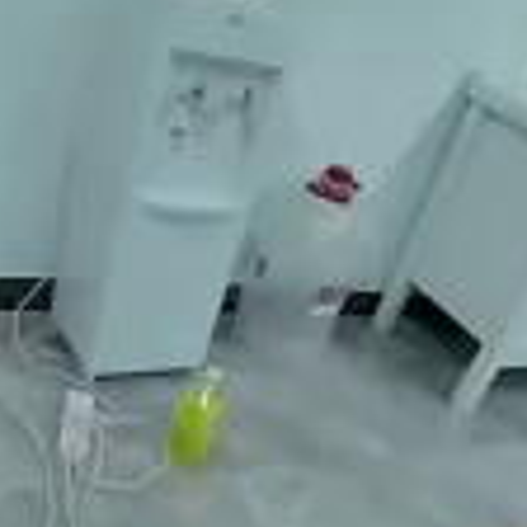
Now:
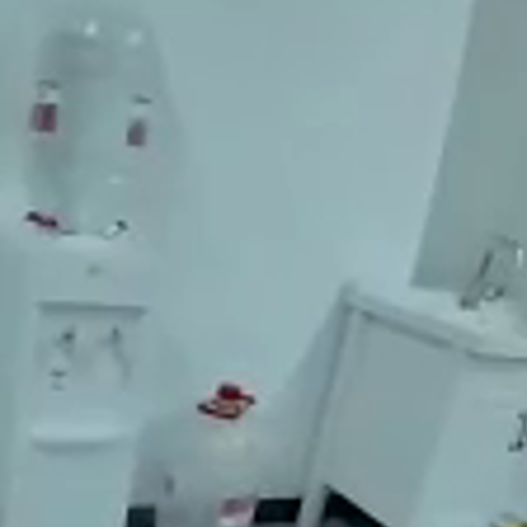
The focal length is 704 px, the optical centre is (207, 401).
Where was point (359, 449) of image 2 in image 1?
[457, 252]
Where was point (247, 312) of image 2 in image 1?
[367, 90]
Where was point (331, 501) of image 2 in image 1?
[413, 301]
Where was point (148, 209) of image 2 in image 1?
out of view
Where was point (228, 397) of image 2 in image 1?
[337, 179]
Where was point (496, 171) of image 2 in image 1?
out of view
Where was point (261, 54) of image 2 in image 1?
out of view
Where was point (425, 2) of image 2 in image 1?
out of view
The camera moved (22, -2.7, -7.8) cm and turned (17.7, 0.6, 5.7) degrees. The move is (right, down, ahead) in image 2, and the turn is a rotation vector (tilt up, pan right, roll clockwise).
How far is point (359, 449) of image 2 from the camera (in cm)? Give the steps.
Match in image 1: (457, 252)
Lens distortion: too large to triangulate
Depth by eye ~ 204.9 cm
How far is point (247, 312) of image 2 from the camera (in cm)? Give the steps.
Match in image 1: (367, 90)
Lens distortion: too large to triangulate
Depth by eye ~ 193.3 cm
